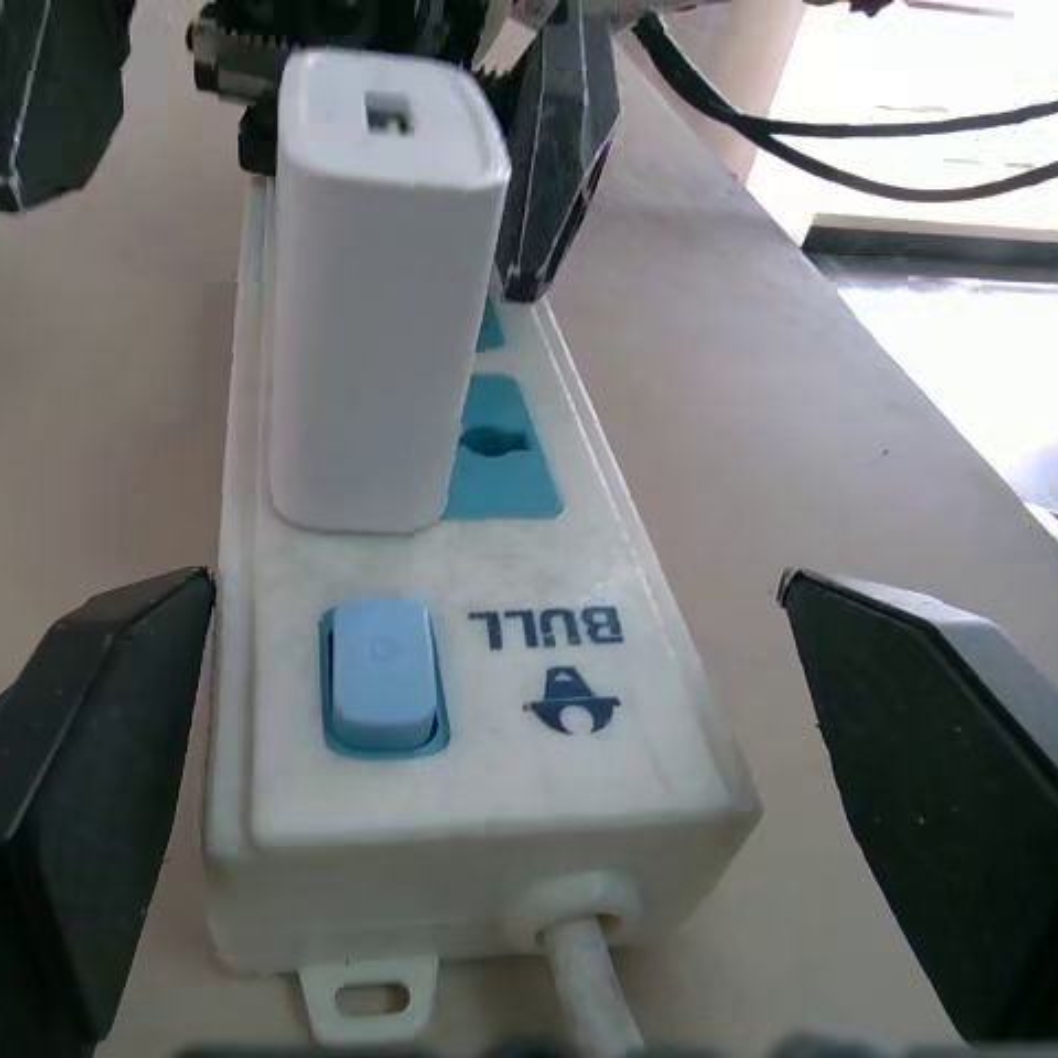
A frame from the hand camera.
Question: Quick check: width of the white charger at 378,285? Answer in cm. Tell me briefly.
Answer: A gripper closing on the white charger at 378,285 needs an opening of about 2.3 cm.

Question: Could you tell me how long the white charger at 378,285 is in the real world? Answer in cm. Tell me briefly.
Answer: Lengthwise, the white charger at 378,285 comes in at around 5.8 cm.

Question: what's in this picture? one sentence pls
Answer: A wrist or gripper camera view of a white BULL power strip with a white charger standing on it, with dark gripper fingers at the edges.

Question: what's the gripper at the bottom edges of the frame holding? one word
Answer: Nothing

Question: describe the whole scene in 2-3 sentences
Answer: A white power strip with blue sockets and a light blue switch lies on a plain pale surface, with a white charger upright on it. Dark angular gripper fingers come in from both sides, and another dark mechanical gripper is visible behind the charger. Black cables run across the bright background at the upper right.

